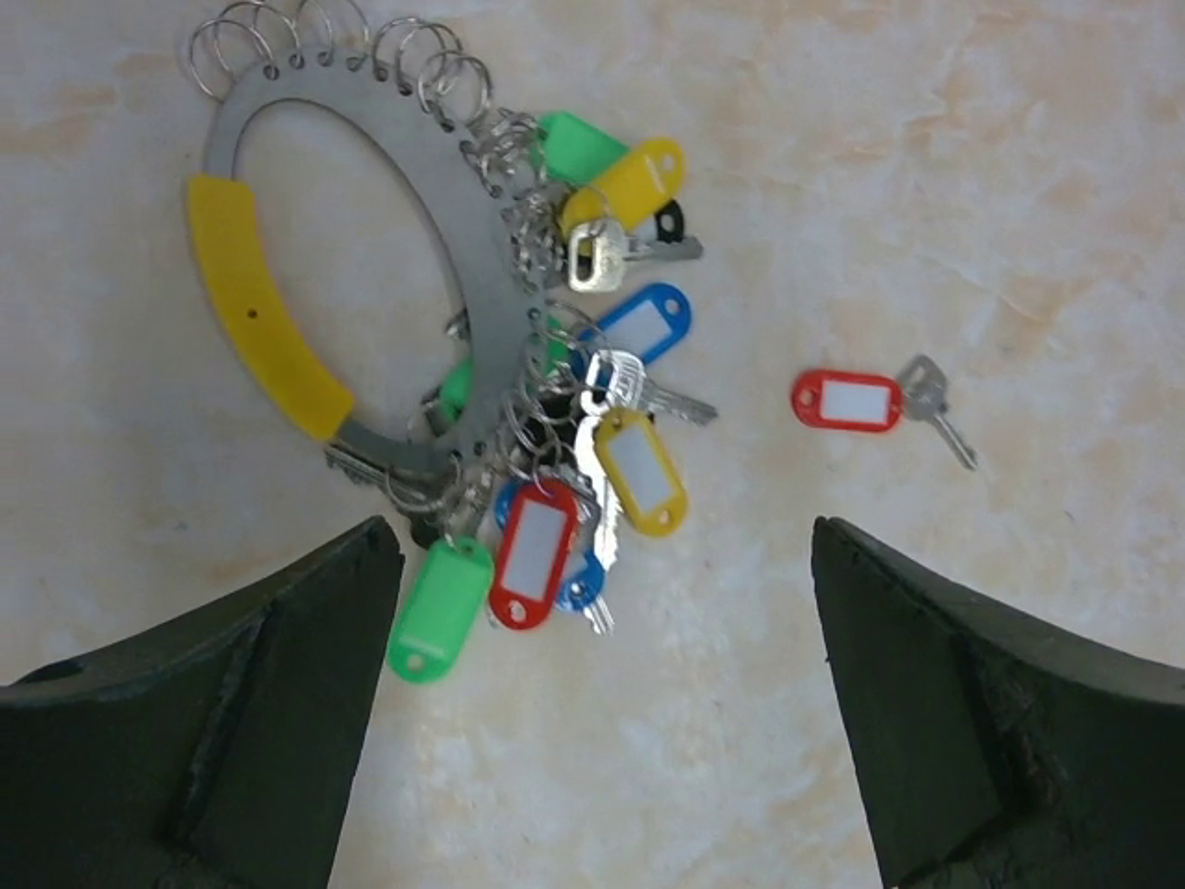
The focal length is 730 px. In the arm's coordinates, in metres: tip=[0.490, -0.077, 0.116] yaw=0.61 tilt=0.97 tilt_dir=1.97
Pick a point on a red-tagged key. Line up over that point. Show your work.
Red-tagged key: pixel (545, 517)
Going straight down, the gripper lands at: (530, 522)
Error right in the picture ~ 0.005 m
Error up in the picture ~ 0.002 m
Picture right, in the arm's axes = (cos(yaw), sin(yaw)) = (cos(0.61), sin(0.61)) = (0.820, 0.573)
Picture up, in the arm's axes = (-sin(yaw), cos(yaw)) = (-0.573, 0.820)
Move = error right * picture right + error up * picture up = 0.005 * (0.820, 0.573) + 0.002 * (-0.573, 0.820) = (0.003, 0.005) m
Target = tip + move = (0.490, -0.077) + (0.003, 0.005) = (0.493, -0.072) m
Distance to move = sqrt(0.003**2 + 0.005**2) = 0.006 m
Lined up before moving (within 0.02 m)? 0.006 < 0.02, so yes
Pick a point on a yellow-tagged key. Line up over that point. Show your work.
Yellow-tagged key: pixel (632, 452)
Going straight down, the gripper lands at: (530, 522)
Error right in the picture ~ 0.036 m
Error up in the picture ~ 0.022 m
Picture right, in the arm's axes = (cos(yaw), sin(yaw)) = (cos(0.61), sin(0.61)) = (0.820, 0.573)
Picture up, in the arm's axes = (-sin(yaw), cos(yaw)) = (-0.573, 0.820)
Move = error right * picture right + error up * picture up = 0.036 * (0.820, 0.573) + 0.022 * (-0.573, 0.820) = (0.017, 0.039) m
Target = tip + move = (0.490, -0.077) + (0.017, 0.039) = (0.507, -0.038) m
Distance to move = sqrt(0.017**2 + 0.039**2) = 0.043 m
Lined up before moving (within 0.02 m)? 0.043 >= 0.02, so no
